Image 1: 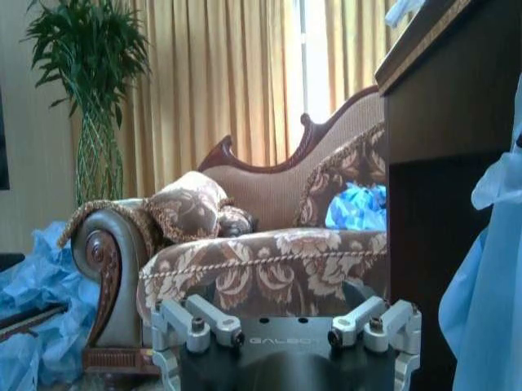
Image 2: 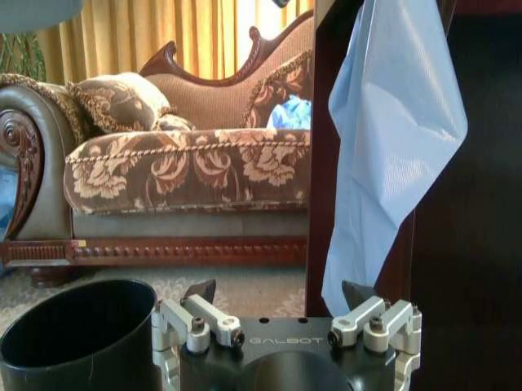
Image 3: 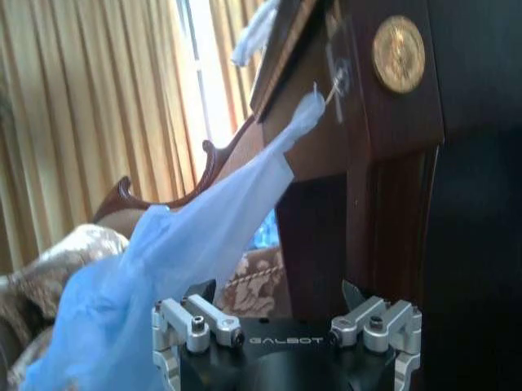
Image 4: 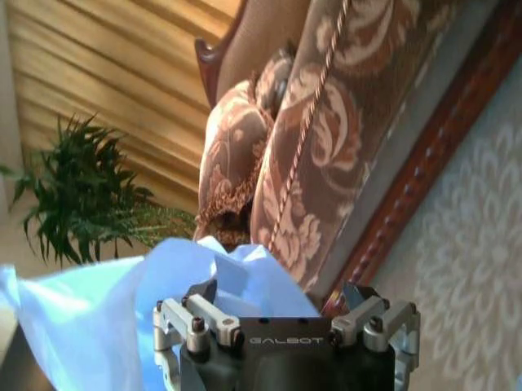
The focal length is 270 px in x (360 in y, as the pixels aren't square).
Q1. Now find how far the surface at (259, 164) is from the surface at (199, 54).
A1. 3.2 feet

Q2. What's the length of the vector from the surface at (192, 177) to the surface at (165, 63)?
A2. 2.6 feet

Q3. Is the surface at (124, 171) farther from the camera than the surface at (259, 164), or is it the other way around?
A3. the surface at (124, 171)

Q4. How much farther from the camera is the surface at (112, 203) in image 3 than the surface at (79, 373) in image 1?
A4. 1.8 feet

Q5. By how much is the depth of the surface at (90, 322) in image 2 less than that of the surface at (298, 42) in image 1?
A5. 6.6 feet

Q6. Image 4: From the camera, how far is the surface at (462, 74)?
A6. 1.8 feet

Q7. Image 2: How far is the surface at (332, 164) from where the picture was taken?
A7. 2.2 feet

